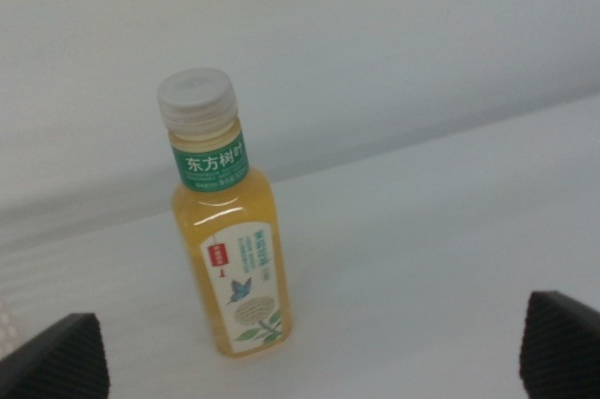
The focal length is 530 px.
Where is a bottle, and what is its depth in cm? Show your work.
Location: (222, 200)
Opposite edges: (178, 224), (271, 195)
Size in the image = sqrt((271 - 178)^2 + (224 - 195)^2) = 97 px
Actual size: about 5.7 cm
Depth = focal length * actual size / size in the image = 530 * 5.7 / 97 = 31.1 cm
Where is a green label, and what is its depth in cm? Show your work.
Location: (213, 170)
Opposite edges: (181, 173), (246, 158)
Size in the image = sqrt((246 - 181)^2 + (173 - 158)^2) = 67 px
Actual size: about 3.7 cm
Depth = focal length * actual size / size in the image = 530 * 3.7 / 67 = 29.3 cm
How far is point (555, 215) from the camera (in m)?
0.476
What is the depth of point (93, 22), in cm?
44.5
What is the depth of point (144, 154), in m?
0.539
